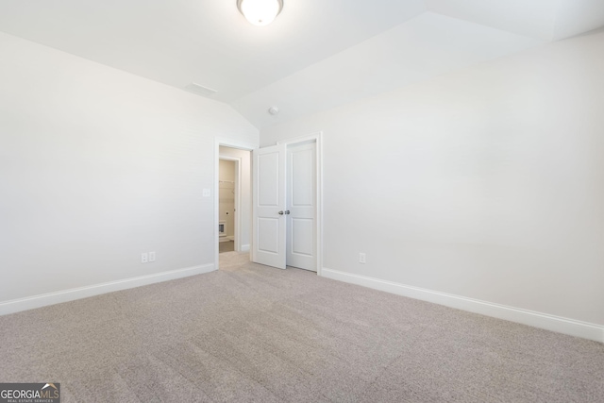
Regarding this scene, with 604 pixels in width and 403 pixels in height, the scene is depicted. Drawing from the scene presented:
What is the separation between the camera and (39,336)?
1.98 meters

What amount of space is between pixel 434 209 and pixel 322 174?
1.55 meters

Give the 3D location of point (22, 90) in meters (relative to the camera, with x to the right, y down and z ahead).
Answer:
(-2.74, -1.09, 2.48)

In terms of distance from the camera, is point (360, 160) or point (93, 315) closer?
point (93, 315)

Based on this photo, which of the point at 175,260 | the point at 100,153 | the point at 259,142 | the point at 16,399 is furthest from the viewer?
the point at 259,142

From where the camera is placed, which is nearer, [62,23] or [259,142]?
[62,23]

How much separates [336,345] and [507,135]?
2360 mm

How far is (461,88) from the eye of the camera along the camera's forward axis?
2.55 meters

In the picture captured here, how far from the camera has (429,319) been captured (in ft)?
7.59

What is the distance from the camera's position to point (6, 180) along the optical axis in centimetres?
240

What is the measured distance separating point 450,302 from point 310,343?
5.27ft

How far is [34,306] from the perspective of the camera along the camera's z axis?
8.24ft

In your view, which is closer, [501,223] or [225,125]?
[501,223]

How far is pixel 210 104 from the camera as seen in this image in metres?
3.91

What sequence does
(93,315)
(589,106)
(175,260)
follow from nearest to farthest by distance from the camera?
(589,106) < (93,315) < (175,260)

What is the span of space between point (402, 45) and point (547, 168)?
66.5 inches

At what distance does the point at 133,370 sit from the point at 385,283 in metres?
2.53

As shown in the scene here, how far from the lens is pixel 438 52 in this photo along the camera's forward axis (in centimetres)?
245

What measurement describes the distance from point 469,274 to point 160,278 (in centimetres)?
366

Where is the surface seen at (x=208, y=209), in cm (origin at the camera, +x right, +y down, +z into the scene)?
(-145, 12, 390)

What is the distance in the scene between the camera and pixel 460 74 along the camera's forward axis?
2.55 meters

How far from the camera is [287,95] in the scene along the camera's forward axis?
141 inches

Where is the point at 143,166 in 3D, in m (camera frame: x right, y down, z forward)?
(-2.04, -0.45, 3.27)
